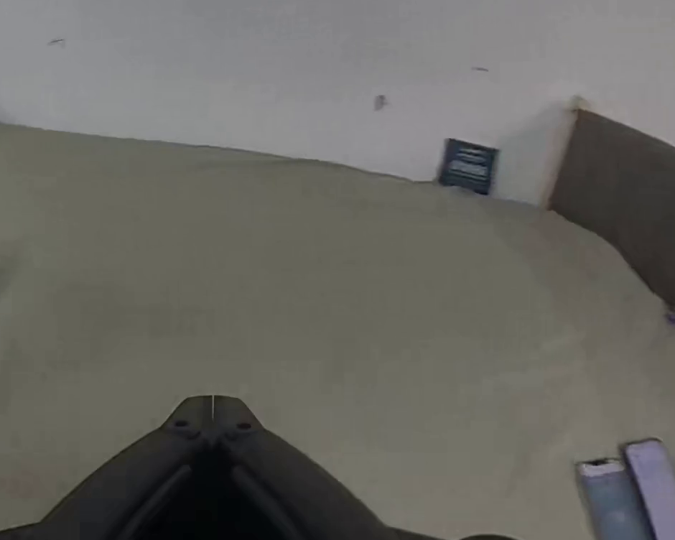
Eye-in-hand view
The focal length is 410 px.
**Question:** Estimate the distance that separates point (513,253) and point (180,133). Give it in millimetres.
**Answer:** It's about 915 mm.

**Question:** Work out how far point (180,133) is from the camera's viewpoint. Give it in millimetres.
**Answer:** About 1059 mm from the camera.

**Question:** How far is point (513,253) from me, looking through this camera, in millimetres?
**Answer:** I'd say 780 mm.

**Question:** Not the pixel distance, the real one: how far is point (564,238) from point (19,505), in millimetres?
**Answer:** About 1061 mm.

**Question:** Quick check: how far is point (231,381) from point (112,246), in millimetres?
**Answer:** Just about 279 mm.

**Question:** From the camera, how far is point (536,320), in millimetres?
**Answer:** Roughly 585 mm from the viewpoint.

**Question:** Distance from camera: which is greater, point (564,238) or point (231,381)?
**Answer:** Farther: point (564,238)

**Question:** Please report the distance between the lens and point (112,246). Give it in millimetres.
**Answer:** Roughly 499 mm.

